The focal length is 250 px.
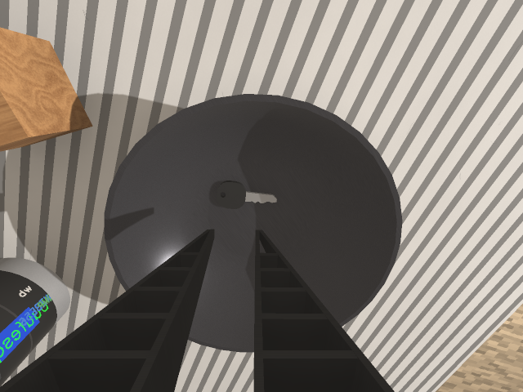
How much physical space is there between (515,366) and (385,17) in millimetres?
2426

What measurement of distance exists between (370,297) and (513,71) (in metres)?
0.164

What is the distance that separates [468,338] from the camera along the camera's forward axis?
237 mm

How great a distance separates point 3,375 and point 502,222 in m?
0.360

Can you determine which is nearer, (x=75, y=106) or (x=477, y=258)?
(x=75, y=106)

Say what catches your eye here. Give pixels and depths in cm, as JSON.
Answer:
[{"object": "key", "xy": [239, 196], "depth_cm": 16.9}, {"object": "bowl", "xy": [306, 221], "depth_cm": 18.1}]

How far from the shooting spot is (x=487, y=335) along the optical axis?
23.6cm

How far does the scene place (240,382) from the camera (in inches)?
9.91

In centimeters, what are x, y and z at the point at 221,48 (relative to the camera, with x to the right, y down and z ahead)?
(-2.3, -8.6, 14.3)

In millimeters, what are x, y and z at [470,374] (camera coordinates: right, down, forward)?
(1349, 1154, 1593)

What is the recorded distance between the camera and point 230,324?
0.178 metres

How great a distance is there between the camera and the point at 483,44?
0.146 metres

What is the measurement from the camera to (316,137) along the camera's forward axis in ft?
0.446

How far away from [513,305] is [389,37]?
0.257 metres

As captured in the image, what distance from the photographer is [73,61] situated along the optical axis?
0.469 feet

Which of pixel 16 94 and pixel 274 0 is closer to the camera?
pixel 16 94

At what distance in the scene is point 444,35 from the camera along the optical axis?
0.143 m

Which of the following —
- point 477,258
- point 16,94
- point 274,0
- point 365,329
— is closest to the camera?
point 16,94
